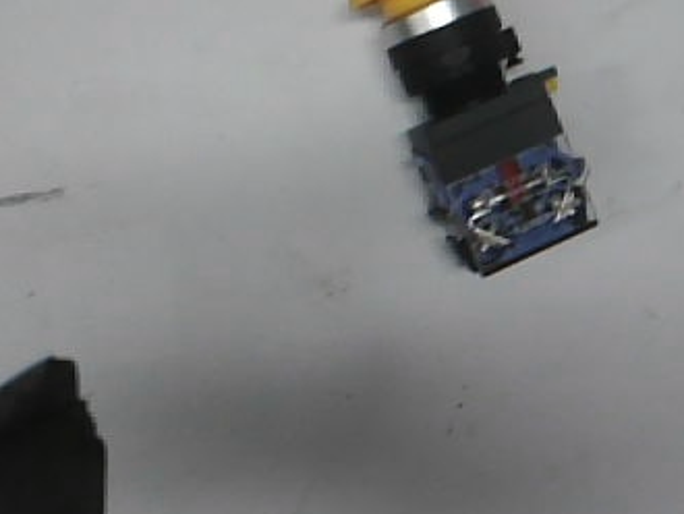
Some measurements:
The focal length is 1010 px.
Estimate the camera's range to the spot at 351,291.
10.6 inches
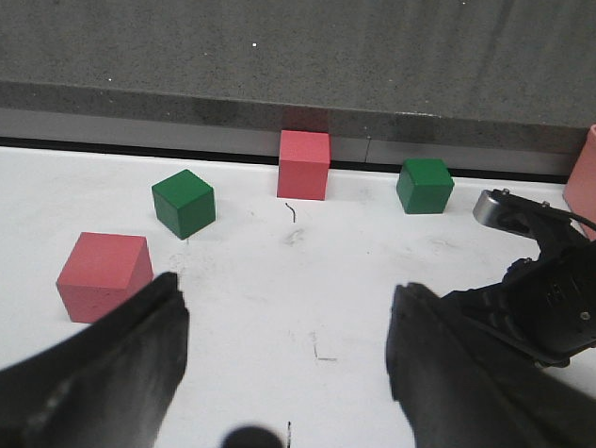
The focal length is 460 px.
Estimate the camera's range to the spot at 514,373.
3.1 inches
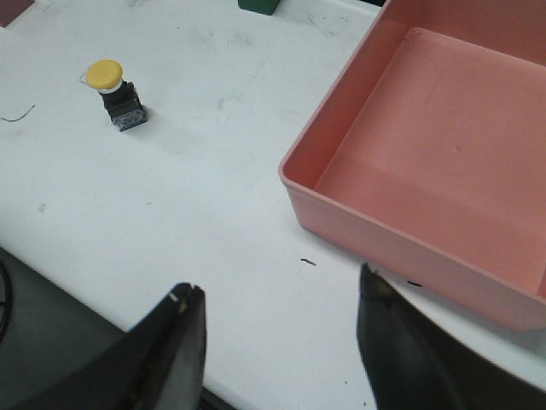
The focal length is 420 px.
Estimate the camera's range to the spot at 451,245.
15.3 inches
